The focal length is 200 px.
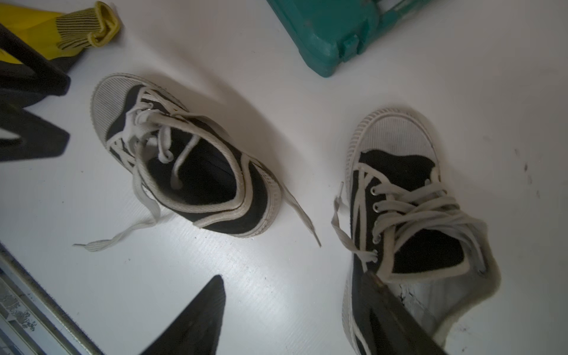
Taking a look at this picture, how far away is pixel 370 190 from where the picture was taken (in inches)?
7.26

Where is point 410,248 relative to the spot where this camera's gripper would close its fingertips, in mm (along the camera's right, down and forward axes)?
(99, 6, 67)

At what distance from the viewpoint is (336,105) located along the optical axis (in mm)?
248

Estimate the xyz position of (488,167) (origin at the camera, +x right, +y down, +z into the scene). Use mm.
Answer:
(243, -8, 240)

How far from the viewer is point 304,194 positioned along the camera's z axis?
24.3cm

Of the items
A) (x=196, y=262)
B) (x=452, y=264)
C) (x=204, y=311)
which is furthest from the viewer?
(x=196, y=262)

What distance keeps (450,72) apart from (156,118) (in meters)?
0.338

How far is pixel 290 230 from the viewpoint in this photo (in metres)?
0.242

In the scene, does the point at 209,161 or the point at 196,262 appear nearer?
the point at 209,161

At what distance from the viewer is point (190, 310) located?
73 mm

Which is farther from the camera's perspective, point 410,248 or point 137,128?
point 137,128

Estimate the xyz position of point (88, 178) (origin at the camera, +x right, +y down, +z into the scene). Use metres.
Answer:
(-0.258, 0.005, 0.256)

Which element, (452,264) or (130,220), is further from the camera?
(130,220)

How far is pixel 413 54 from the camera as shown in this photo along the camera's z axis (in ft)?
0.828

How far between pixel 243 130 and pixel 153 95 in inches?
3.87

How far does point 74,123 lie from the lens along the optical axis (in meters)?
0.261

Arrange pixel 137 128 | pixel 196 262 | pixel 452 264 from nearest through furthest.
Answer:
pixel 452 264 < pixel 137 128 < pixel 196 262

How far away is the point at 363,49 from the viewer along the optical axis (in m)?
0.238

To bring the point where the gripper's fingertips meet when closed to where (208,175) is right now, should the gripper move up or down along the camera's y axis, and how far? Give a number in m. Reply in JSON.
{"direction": "up", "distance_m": 0.049}

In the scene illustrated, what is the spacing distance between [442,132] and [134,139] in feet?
1.134

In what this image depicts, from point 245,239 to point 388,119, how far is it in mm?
206

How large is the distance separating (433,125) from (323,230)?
18.1 cm

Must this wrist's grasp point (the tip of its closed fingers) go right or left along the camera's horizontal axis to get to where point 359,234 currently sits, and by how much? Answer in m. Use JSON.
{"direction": "right", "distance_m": 0.062}

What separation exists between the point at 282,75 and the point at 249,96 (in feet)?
0.162

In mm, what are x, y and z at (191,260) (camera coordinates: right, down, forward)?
(-119, 100, 246)

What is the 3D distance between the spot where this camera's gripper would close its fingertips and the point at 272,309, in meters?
0.177

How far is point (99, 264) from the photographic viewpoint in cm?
25.1
